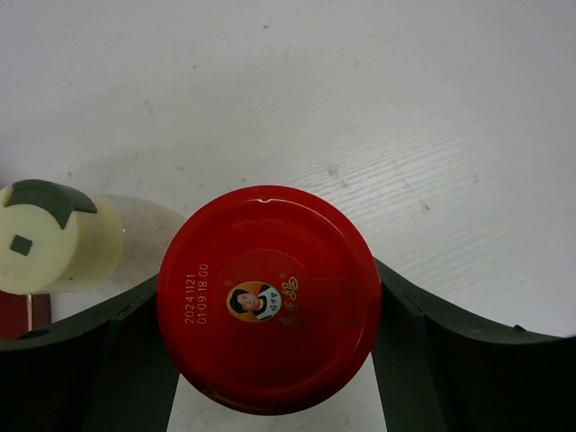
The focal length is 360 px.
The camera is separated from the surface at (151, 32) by 271 mm.
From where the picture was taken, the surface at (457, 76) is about 246 mm away.
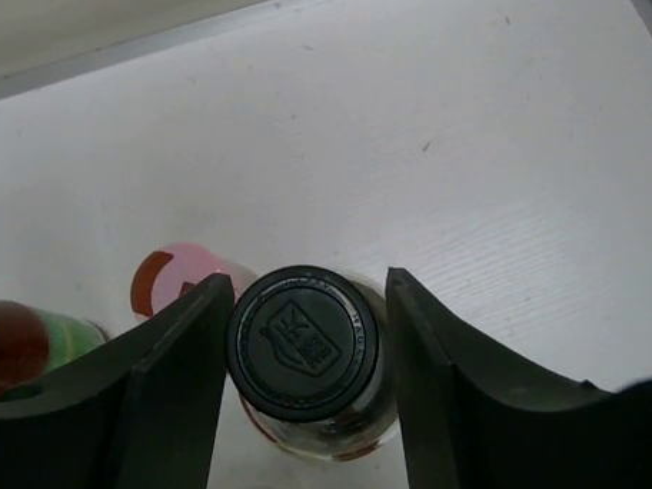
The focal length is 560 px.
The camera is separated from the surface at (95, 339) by 341 mm.
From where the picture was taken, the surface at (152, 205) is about 390 mm away.
